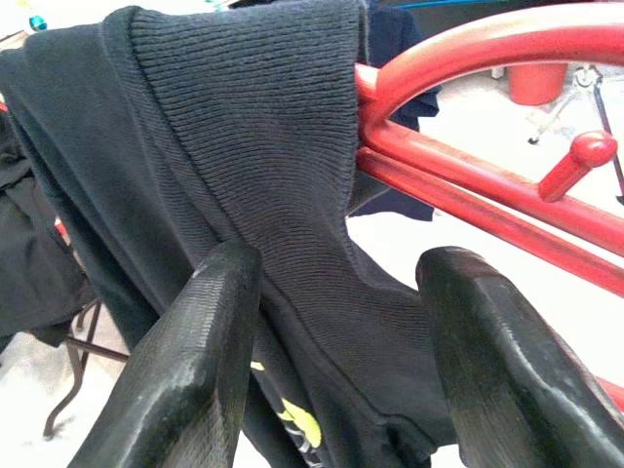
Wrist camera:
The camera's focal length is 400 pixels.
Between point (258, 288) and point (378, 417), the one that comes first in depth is point (258, 288).
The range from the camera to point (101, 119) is 12 cm.
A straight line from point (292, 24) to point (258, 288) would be 6 cm long.
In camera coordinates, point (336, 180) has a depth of 10 cm.
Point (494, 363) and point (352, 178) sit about 5 cm from each other.
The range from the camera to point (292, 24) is 8 cm.
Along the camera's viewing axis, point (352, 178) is 10 cm out.
